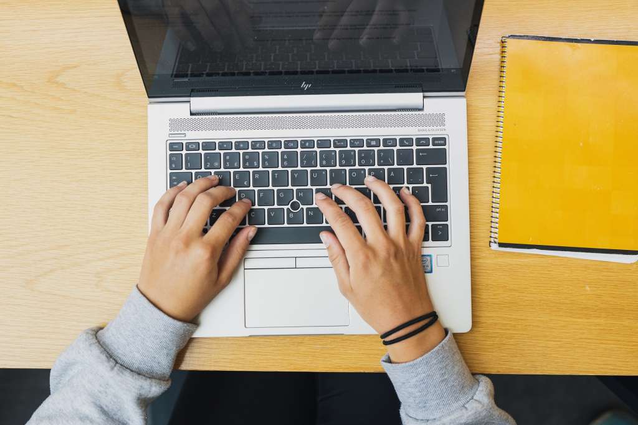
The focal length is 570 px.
The width across the ribbed cuff seen at 433,381 works out to 7.2 centimeters.
Seen from the camera, the black key seen at 288,233 lies at a depth of 55.5 centimeters.
The Euclidean distance from the laptop keyboard seen at 314,174 to the ribbed cuff seen at 433,381 measures 22.8 centimeters.
Taking its longest dimension, the laptop keyboard measures about 27.8 centimeters.
The length of the black wrap bracelet is about 5.7 centimeters.
